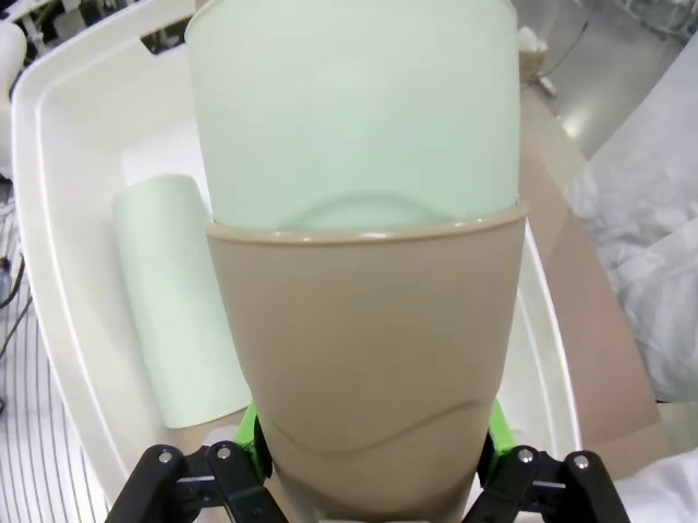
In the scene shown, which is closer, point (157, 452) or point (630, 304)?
point (157, 452)

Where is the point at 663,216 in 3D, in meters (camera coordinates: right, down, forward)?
(0.481, -0.090, 0.454)

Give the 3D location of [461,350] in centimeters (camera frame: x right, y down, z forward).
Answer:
(2.2, 1.4, 7.2)

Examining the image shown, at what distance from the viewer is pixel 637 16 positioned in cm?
264.5

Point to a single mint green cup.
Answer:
(179, 300)

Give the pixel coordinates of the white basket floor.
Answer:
(77,174)

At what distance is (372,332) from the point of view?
2.59 inches

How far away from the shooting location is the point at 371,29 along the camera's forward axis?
50 millimetres

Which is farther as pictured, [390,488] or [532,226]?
[532,226]

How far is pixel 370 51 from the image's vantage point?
52mm

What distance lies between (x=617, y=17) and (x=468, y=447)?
4488 millimetres

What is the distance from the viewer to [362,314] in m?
0.06

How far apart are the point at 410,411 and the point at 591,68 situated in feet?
9.85

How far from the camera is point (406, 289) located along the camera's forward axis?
0.06m

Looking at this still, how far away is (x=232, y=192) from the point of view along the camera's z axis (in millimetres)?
67

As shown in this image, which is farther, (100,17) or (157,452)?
(100,17)

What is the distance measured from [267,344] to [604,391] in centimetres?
43.8

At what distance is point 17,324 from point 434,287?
2.591 ft

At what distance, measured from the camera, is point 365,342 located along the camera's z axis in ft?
0.22
